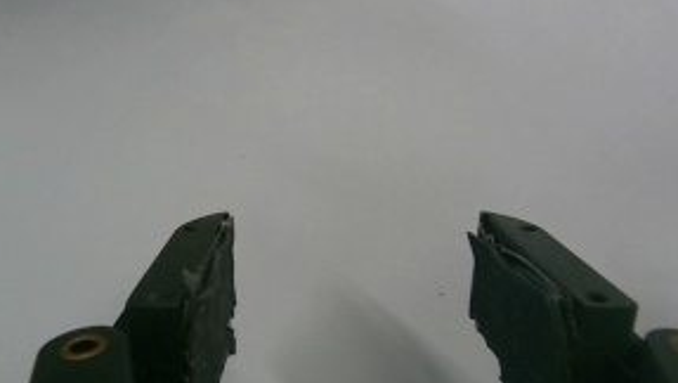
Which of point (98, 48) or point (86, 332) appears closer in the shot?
point (86, 332)

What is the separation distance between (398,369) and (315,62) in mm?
127

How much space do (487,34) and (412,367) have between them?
15.4cm

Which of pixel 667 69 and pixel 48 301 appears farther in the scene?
pixel 667 69

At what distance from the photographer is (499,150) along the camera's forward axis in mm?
174

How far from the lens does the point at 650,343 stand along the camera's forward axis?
0.219ft

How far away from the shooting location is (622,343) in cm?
7.0

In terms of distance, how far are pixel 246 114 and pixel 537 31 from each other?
13.0cm

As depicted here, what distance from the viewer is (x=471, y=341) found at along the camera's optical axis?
5.01 inches

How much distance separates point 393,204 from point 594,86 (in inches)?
3.95

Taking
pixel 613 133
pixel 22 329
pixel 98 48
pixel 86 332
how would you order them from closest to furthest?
1. pixel 86 332
2. pixel 22 329
3. pixel 613 133
4. pixel 98 48

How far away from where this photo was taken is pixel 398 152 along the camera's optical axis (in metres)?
0.172

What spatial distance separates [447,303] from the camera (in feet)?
0.441

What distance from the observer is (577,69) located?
20.7 cm

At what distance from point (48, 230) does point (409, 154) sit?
0.114 metres

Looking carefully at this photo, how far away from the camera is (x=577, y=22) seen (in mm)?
231

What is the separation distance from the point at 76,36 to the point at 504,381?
8.27 inches

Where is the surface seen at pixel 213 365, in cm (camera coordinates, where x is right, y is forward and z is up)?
(-2.0, 7.8, -2.7)

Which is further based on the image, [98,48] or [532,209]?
[98,48]

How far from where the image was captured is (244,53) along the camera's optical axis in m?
0.207

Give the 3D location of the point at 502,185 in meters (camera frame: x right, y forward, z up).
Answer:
(0.051, 0.164, 0.002)

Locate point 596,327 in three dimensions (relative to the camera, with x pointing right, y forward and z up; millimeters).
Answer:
(34, 69, -18)

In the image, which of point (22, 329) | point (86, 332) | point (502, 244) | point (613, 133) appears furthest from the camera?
point (613, 133)
